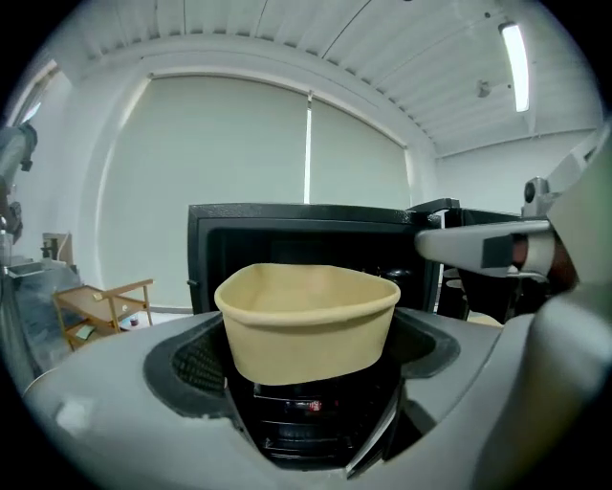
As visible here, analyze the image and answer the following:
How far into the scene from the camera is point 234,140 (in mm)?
893

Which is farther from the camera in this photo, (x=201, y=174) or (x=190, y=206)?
(x=201, y=174)

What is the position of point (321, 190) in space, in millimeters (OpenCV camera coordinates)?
(126, -476, 1241)

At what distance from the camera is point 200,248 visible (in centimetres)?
16.6

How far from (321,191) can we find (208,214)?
3.886 feet

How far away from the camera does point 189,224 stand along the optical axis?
16.5 centimetres

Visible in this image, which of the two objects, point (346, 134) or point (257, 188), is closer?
point (257, 188)

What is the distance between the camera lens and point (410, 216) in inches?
7.00

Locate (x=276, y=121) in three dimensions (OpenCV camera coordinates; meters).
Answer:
(-0.267, -1.070, 1.016)

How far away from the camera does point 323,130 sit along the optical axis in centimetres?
121.5

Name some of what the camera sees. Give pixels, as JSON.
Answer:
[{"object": "black fridge", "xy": [287, 233]}, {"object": "tan container", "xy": [308, 321]}]

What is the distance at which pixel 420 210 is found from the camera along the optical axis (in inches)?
7.02

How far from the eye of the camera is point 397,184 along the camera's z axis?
5.771 feet

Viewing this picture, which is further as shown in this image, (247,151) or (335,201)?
(335,201)

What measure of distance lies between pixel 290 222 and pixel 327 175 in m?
1.262

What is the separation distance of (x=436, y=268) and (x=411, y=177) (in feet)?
8.125

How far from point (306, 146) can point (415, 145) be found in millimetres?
1928

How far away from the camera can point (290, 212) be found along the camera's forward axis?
0.174 m
